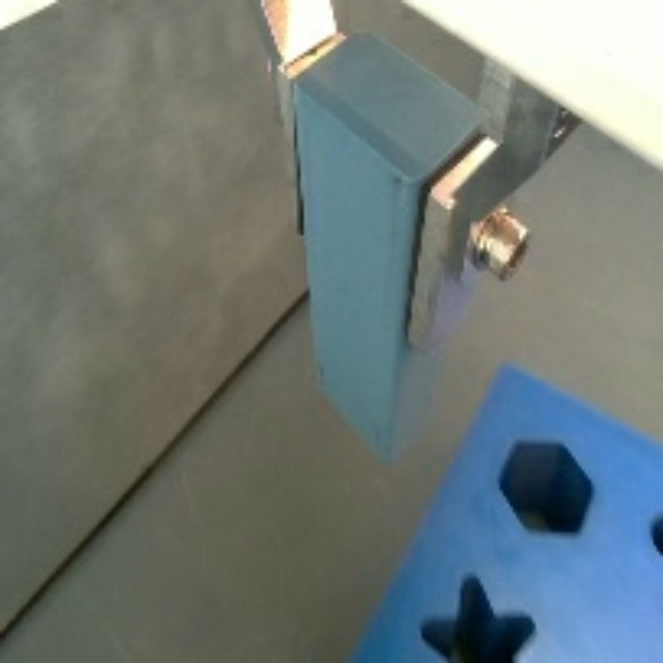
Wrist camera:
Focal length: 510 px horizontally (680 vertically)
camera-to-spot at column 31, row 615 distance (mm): 275
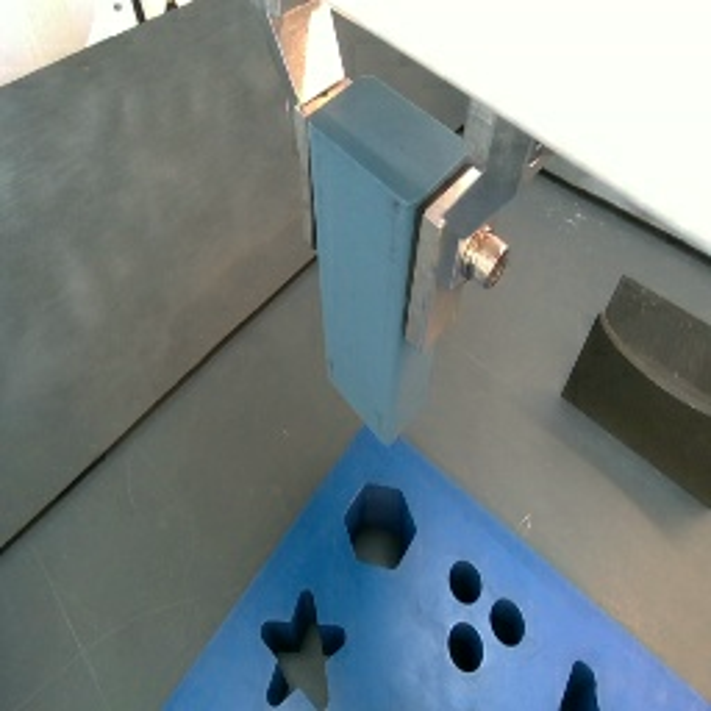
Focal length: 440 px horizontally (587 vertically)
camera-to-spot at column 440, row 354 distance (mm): 398
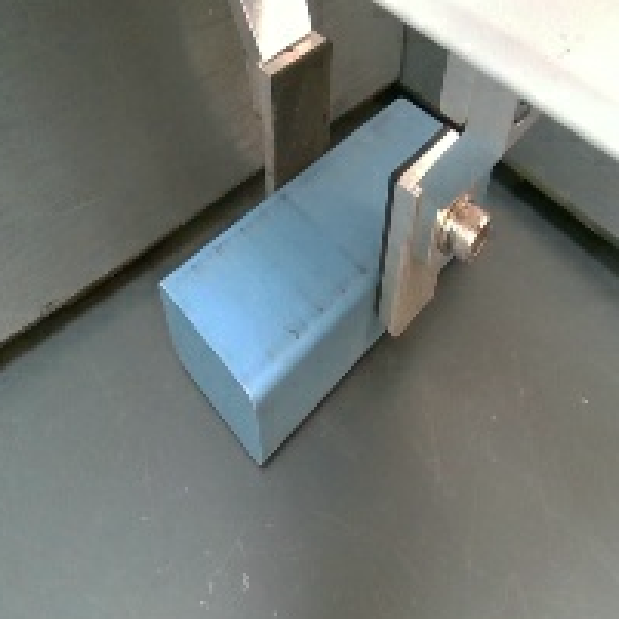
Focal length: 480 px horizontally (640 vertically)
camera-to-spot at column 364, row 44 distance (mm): 204
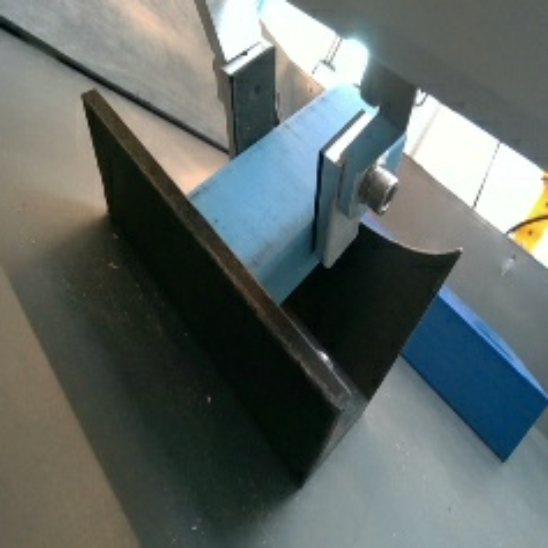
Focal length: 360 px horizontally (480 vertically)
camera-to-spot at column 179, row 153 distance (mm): 320
